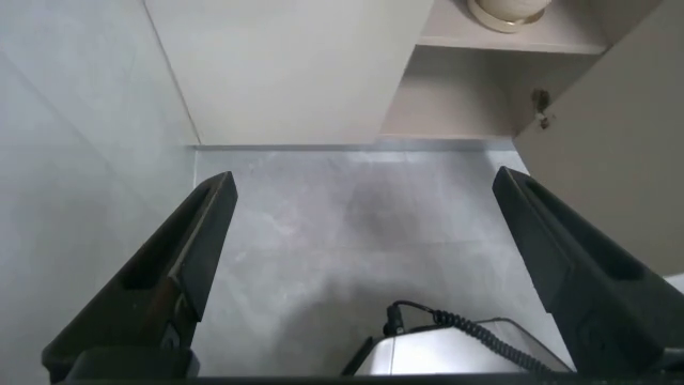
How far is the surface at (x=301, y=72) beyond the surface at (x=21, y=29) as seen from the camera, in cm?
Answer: From the viewpoint, the surface at (x=301, y=72) is farther than the surface at (x=21, y=29) by approximately 28.4 centimeters.
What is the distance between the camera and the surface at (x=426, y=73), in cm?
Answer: From where the picture was taken, the surface at (x=426, y=73) is about 89.5 centimeters away.
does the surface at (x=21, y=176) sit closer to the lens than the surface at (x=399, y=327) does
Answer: yes
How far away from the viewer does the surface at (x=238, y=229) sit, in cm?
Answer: Seen from the camera, the surface at (x=238, y=229) lies at a depth of 79.0 centimeters.
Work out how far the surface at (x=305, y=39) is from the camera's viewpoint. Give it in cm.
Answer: In camera coordinates, the surface at (x=305, y=39) has a depth of 50.3 centimeters.
